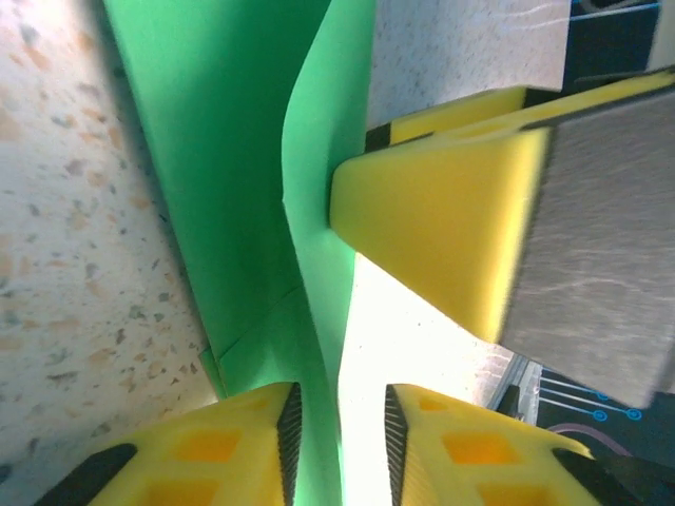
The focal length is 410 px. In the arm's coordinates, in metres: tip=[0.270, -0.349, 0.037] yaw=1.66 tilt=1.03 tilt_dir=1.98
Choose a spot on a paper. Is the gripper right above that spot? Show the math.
Paper: at (200, 158)
Spot straight below the gripper: (265, 375)
Offset right in the picture: about -0.017 m
Offset up in the picture: about 0.054 m
Picture right, in the arm's axes = (cos(yaw), sin(yaw)) = (cos(1.66), sin(1.66)) = (-0.089, 0.996)
Picture up, in the arm's axes = (-sin(yaw), cos(yaw)) = (-0.996, -0.089)
Move = offset right * picture right + offset up * picture up = -0.017 * (-0.089, 0.996) + 0.054 * (-0.996, -0.089) = (-0.052, -0.022) m
Target = tip + move = (0.270, -0.349) + (-0.052, -0.022) = (0.218, -0.371) m
Distance to move = sqrt((-0.052)^2 + (-0.022)^2) = 0.056 m
Lined up (within 0.02 m)? 0.056 >= 0.02, so no
